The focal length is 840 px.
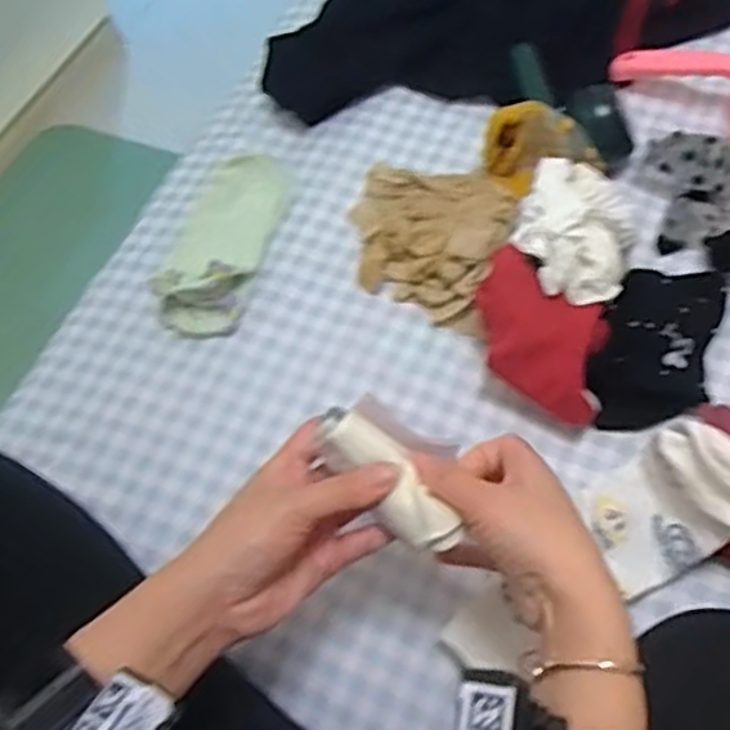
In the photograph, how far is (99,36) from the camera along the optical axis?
1.480 metres

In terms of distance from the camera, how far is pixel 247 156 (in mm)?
729

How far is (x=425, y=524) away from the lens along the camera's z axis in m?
0.447

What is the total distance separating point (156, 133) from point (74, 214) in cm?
41.9

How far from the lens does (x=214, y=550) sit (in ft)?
1.453

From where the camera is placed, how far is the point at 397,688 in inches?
21.63

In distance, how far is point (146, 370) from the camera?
668 mm

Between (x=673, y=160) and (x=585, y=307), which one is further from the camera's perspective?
(x=673, y=160)

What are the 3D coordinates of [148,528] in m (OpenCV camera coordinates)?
(-0.144, 0.109, 0.615)

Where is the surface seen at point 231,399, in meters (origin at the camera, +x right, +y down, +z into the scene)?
(-0.096, 0.023, 0.645)

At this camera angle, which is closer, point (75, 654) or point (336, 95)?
point (75, 654)

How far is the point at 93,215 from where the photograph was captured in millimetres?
1436

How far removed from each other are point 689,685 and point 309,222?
0.447 m

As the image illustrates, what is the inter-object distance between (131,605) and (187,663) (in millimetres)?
39

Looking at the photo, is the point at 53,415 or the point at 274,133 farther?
the point at 274,133

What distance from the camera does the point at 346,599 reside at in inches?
22.56

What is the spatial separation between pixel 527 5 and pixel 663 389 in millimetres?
384

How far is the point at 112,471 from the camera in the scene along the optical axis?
24.80 inches

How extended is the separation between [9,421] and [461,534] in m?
0.382

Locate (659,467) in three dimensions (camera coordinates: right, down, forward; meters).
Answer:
(0.192, 0.067, 0.531)

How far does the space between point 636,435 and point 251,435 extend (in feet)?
0.915

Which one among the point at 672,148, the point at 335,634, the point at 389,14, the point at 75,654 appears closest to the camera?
the point at 75,654

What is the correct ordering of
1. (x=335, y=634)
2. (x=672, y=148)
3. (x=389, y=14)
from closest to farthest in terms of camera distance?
(x=335, y=634) < (x=672, y=148) < (x=389, y=14)
